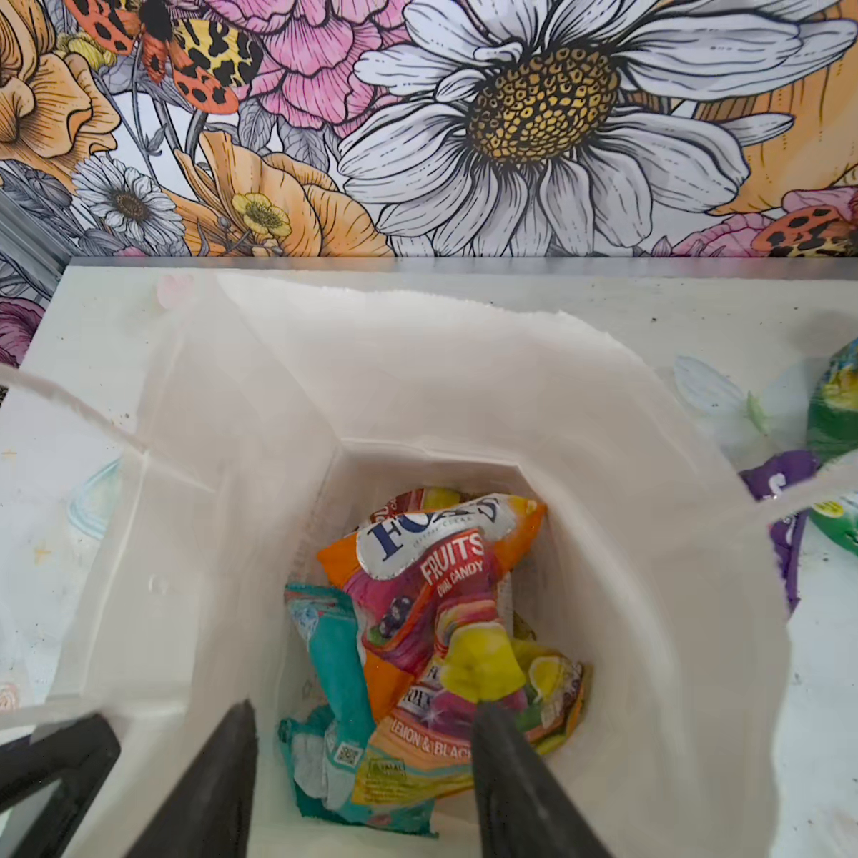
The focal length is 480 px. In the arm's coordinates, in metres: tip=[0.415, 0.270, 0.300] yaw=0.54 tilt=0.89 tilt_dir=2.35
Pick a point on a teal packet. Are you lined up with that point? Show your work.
Teal packet: pixel (329, 669)
Where the gripper would land if it went straight down: (443, 690)
Offset right in the image ≈ -0.060 m
Offset up in the image ≈ 0.008 m
Image right, in the arm's axes = (cos(yaw), sin(yaw)) = (cos(0.54), sin(0.54)) = (0.858, 0.514)
Image up, in the arm's axes = (-sin(yaw), cos(yaw)) = (-0.514, 0.858)
Move = offset right · image right + offset up · image up = -0.060 · (0.858, 0.514) + 0.008 · (-0.514, 0.858) = (-0.056, -0.024) m
New position = tip + move = (0.415, 0.270) + (-0.056, -0.024) = (0.359, 0.246) m
Length of the move = √((-0.056)² + (-0.024)²) = 0.061 m
Lined up (within 0.02 m)? 0.061 ≥ 0.02, so no
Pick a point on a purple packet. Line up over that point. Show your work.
Purple packet: pixel (778, 478)
Where the gripper would land if it went straight down: (443, 690)
Offset right in the image ≈ 0.202 m
Offset up in the image ≈ 0.110 m
Image right, in the arm's axes = (cos(yaw), sin(yaw)) = (cos(0.54), sin(0.54)) = (0.858, 0.514)
Image up, in the arm's axes = (-sin(yaw), cos(yaw)) = (-0.514, 0.858)
Move = offset right · image right + offset up · image up = 0.202 · (0.858, 0.514) + 0.110 · (-0.514, 0.858) = (0.117, 0.198) m
New position = tip + move = (0.415, 0.270) + (0.117, 0.198) = (0.532, 0.468) m
Length of the move = √(0.117² + 0.198²) = 0.230 m
Already lined up (within 0.02 m)? 0.230 ≥ 0.02, so no
